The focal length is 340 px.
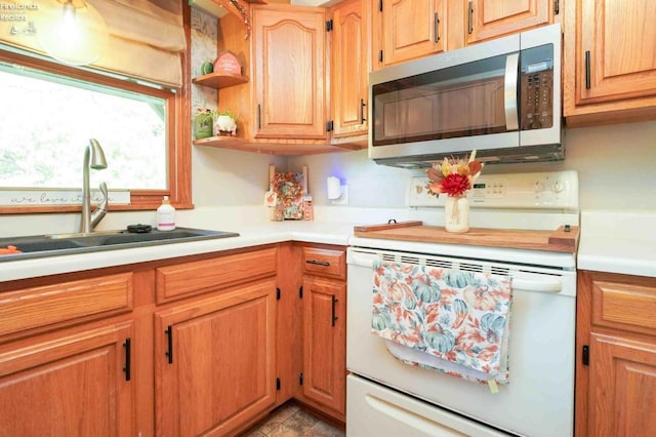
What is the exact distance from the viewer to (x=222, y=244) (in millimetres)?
1312

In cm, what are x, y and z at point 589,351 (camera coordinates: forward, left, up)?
(96, -73, -37)

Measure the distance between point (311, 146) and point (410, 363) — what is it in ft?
3.99

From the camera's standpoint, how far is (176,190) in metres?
1.77

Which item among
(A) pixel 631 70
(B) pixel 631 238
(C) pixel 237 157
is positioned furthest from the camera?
(C) pixel 237 157

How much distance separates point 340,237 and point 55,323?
3.20 ft

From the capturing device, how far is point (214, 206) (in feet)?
6.40

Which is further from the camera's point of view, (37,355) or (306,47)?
(306,47)

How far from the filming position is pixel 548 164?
149cm

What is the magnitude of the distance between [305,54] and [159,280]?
1331 millimetres

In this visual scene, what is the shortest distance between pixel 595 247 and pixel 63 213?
194 cm

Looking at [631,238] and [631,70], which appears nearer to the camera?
[631,70]

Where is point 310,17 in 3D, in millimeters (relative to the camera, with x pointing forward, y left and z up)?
(1800, 94, 1049)

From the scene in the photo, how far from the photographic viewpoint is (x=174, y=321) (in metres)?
1.20

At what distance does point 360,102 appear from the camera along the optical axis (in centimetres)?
171

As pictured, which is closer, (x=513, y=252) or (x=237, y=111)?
(x=513, y=252)

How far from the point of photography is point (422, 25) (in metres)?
1.47

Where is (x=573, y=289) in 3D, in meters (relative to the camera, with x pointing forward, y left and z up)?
(0.95, -0.68, -0.20)

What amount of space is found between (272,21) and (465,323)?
168cm

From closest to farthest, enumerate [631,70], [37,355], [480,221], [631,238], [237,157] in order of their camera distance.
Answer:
[37,355] → [631,70] → [631,238] → [480,221] → [237,157]

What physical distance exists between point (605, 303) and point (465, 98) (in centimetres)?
83

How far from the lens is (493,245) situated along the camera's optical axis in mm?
1086

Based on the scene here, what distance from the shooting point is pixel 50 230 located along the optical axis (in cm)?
136
